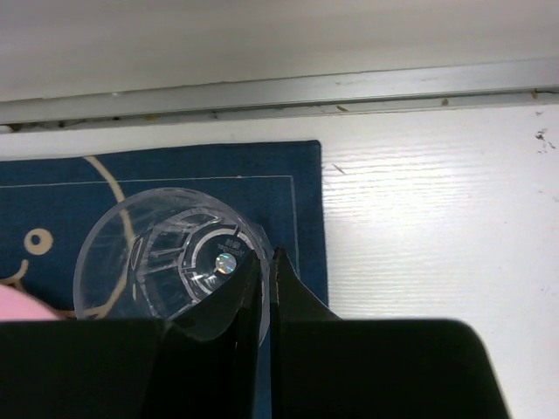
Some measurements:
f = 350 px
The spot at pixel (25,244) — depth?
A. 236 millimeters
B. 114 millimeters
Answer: A
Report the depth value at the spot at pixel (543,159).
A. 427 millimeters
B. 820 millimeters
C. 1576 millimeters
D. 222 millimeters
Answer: D
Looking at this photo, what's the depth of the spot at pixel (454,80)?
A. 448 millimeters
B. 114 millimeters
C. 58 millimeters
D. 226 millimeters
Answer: D
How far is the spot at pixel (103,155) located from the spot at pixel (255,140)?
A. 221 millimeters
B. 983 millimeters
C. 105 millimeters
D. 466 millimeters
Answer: C
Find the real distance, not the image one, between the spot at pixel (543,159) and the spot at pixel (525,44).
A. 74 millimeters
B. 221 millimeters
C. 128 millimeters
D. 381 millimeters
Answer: A
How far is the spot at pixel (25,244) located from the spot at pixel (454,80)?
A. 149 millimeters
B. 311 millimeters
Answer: B
